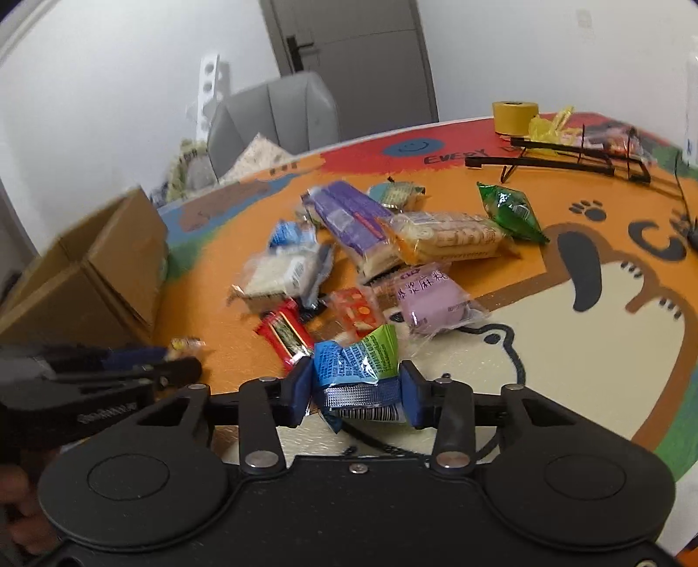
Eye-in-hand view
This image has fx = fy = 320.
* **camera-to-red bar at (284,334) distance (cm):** 19.5
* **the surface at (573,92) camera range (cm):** 65.6
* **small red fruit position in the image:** Small red fruit not visible.
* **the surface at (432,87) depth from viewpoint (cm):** 172.4
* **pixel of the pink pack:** (430,297)
